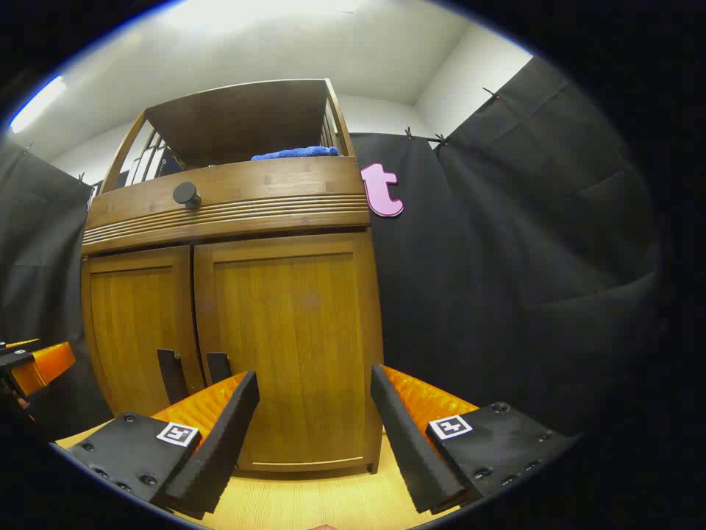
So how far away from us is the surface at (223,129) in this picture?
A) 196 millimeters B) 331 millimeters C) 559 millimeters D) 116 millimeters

C

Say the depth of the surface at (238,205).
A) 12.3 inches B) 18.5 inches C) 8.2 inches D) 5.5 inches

A

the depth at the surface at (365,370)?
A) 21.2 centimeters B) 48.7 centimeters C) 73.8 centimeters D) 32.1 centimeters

D

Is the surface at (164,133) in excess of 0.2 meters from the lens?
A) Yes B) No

A

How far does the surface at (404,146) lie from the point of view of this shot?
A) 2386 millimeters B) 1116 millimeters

B

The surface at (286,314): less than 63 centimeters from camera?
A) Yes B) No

A

